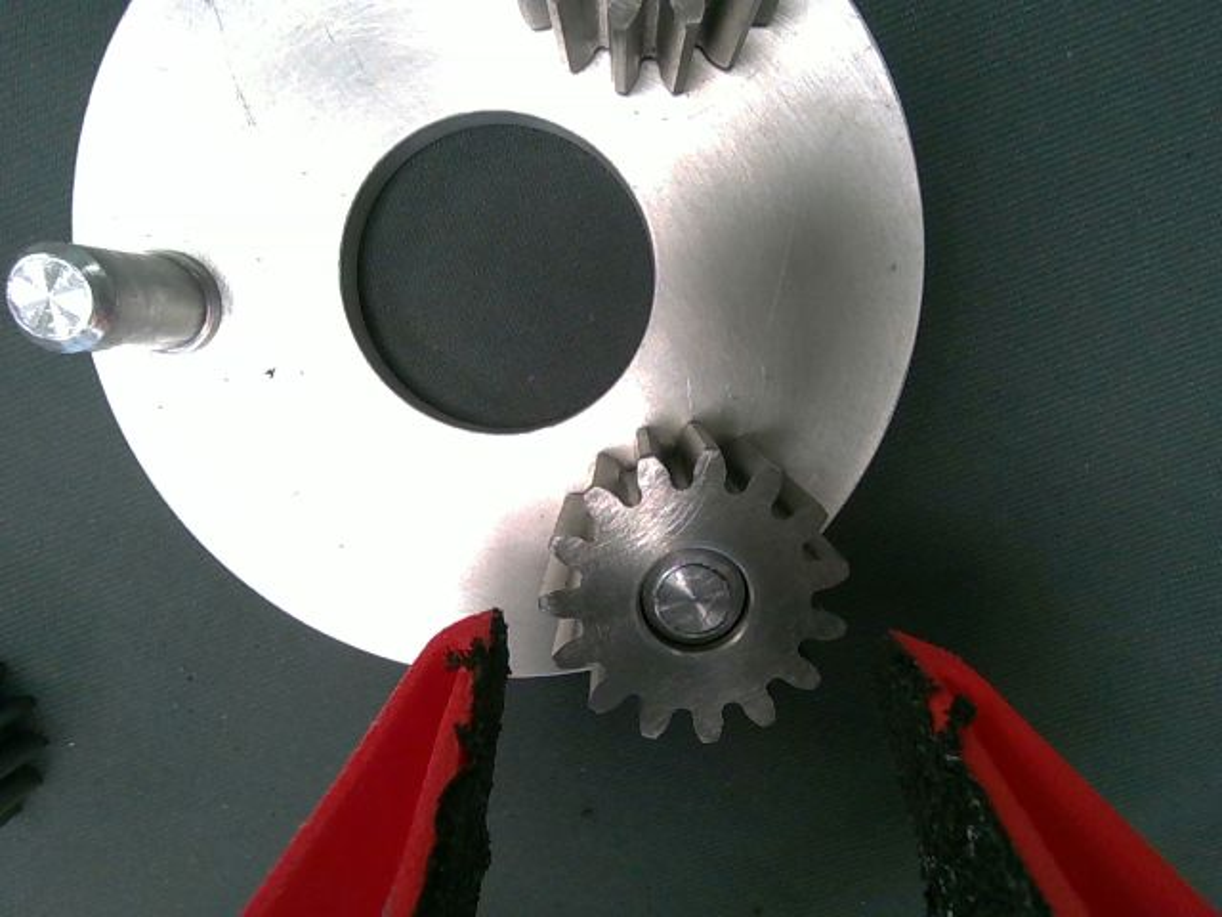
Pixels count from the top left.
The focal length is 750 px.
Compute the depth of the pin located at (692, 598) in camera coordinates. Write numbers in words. Ten centimetres.
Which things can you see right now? I can see a silver disc with a round hole, metal gears, a bare metal pin, a dark object at the left edge and my red and black gripper fingers.
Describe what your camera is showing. My red gripper fingers are on either side of a metal gear that sits on a pin of a round silver plate, which lies on a dark surface.
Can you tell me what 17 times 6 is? 17 times 6 is 102.
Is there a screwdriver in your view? No, I don't see a screwdriver.
